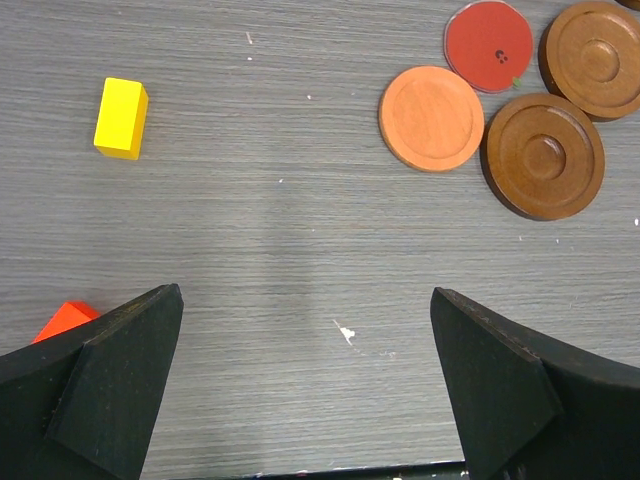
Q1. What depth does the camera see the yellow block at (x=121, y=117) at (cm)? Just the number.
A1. 29.6

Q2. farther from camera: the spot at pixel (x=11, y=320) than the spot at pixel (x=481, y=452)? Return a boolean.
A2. true

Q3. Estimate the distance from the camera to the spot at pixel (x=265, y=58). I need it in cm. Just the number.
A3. 34.4

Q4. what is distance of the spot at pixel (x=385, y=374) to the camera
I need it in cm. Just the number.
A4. 33.1

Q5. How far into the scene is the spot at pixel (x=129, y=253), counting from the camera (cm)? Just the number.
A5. 31.1

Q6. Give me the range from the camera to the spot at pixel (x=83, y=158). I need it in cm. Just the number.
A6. 31.4

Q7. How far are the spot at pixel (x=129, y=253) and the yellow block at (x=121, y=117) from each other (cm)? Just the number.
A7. 9.6

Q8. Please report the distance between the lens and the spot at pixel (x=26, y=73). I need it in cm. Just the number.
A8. 31.4

